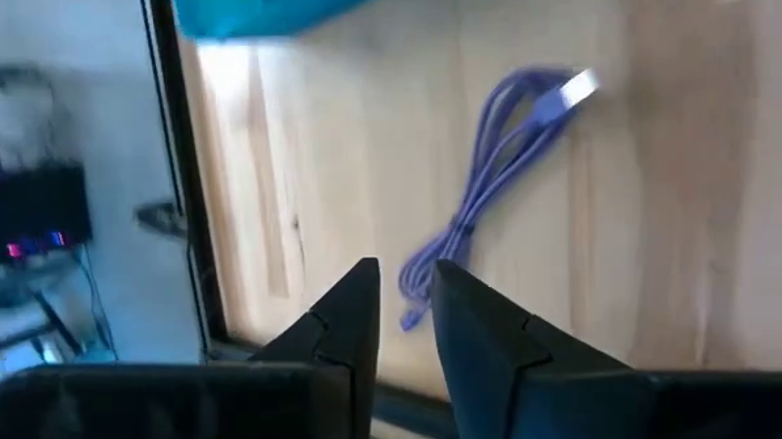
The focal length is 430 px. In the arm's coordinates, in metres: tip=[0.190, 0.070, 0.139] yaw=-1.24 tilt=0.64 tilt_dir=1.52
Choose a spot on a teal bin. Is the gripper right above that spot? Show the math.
Teal bin: pixel (229, 4)
Where the gripper would land: (540, 218)
Gap right in the image ≈ -0.159 m
Gap up in the image ≈ 0.121 m
Image right, in the arm's axes = (cos(yaw), sin(yaw)) = (cos(-1.24), sin(-1.24)) = (0.325, -0.946)
Image up, in the arm's axes = (-sin(yaw), cos(yaw)) = (0.946, 0.325)
Move = gap right × image right + gap up × image up = -0.159 × (0.325, -0.946) + 0.121 × (0.946, 0.325) = (0.063, 0.190) m
Target = tip + move = (0.190, 0.070) + (0.063, 0.190) = (0.253, 0.260) m
Distance to move = √(0.063² + 0.190²) = 0.200 m
Lined up (within 0.02 m)? 0.200 ≥ 0.02, so no
